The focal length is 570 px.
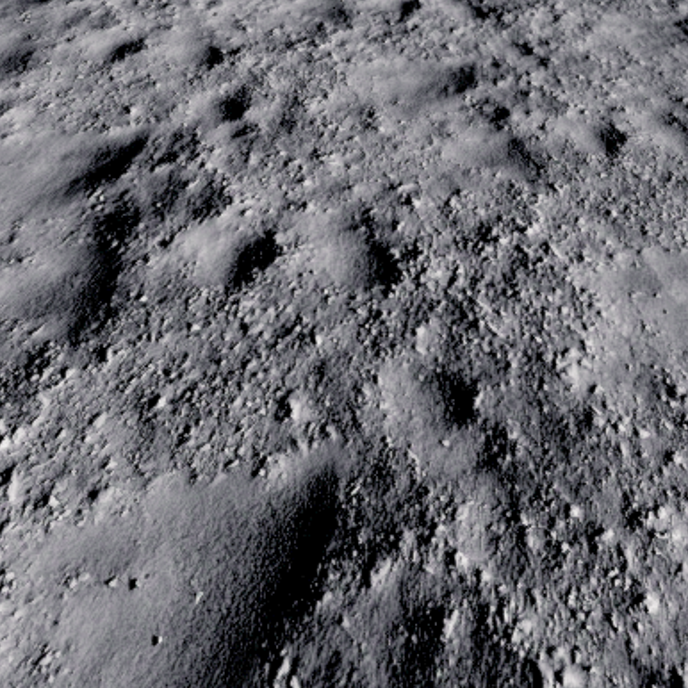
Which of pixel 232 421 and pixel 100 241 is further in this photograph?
pixel 100 241

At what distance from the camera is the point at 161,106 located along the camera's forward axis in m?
6.07

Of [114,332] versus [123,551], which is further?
[114,332]

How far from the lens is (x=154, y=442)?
3.67m

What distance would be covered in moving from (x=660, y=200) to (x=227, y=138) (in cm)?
431

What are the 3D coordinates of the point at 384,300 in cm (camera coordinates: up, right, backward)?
(35, 32, -431)

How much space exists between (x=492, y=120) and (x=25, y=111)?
4.95 meters

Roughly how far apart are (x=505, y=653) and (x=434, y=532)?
2.13 ft

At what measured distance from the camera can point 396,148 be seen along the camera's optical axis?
563 centimetres

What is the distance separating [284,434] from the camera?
12.0 feet

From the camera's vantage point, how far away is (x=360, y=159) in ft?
18.0

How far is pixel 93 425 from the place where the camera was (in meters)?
3.76

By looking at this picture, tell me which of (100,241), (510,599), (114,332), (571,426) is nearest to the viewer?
(510,599)

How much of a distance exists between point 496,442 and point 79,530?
2399 millimetres

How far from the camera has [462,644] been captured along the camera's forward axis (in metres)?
2.92

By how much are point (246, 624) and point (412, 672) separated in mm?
834

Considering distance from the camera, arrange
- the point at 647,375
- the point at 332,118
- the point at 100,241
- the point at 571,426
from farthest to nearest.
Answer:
1. the point at 332,118
2. the point at 100,241
3. the point at 647,375
4. the point at 571,426

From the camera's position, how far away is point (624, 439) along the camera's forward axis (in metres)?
3.52

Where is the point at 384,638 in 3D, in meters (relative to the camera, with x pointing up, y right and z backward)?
(-1.41, 0.21, -2.96)

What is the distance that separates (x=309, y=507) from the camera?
338 centimetres

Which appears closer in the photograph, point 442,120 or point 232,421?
point 232,421

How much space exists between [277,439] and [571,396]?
1923 mm

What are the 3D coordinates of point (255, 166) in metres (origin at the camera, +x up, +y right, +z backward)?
(1.72, -0.84, -5.42)
